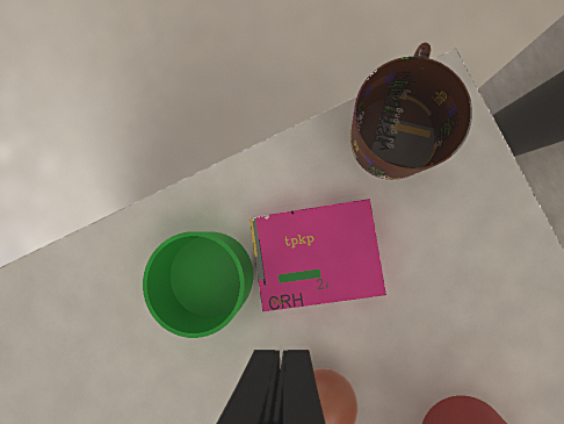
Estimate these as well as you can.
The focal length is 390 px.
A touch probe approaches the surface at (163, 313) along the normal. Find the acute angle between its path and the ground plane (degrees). 4
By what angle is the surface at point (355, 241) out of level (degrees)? 0
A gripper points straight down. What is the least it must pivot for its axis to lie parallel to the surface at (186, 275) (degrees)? 90
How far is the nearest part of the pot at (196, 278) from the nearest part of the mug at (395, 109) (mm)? 155
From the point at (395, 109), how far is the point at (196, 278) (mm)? 288
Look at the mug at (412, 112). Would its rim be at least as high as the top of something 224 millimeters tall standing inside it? No.
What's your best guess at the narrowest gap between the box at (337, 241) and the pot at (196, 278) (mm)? 7
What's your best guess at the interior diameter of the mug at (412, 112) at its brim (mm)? 92
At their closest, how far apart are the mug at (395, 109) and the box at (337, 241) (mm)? 26
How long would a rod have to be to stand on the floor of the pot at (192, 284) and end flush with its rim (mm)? 51
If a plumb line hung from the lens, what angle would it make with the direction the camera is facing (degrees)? 7
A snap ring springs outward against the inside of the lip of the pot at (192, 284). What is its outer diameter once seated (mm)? 94
